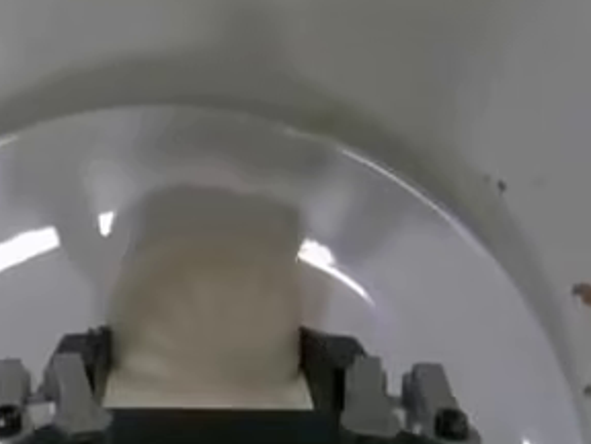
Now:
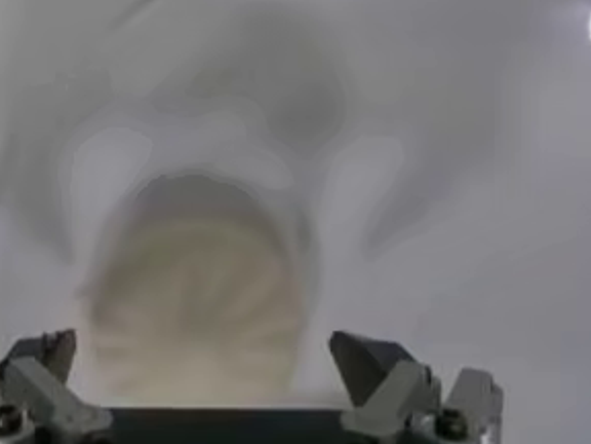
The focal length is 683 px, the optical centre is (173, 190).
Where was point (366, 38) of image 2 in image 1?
[123, 220]
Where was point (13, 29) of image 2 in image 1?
out of view
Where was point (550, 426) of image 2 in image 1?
out of view
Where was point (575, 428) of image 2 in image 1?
out of view
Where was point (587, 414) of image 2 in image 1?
out of view
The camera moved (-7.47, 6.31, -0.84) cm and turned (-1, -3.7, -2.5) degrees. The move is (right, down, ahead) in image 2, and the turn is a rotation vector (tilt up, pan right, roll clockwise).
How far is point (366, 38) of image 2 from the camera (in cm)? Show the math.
In image 1: (123, 220)
Lens distortion: small
Corrected for the turn = (123, 220) rotated by (1, 3.7, 2.5) degrees = (166, 207)
Disparity in x = 166 - 366 = -200 px
Pixels from centre = 166 - 173 = -7 px
Depth = (focal length * move right - pixels from centre * move ahead) / disparity = (683 * (-7.47) - (-7) * (-0.84)) / (-200) = (-5102.01 - 5.88) / (-200) = -5107.89 / (-200) = 25.5 cm
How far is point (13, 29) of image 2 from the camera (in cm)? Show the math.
In image 1: out of view, so can't triangulate
Depth by eye ≈ 26.8 cm
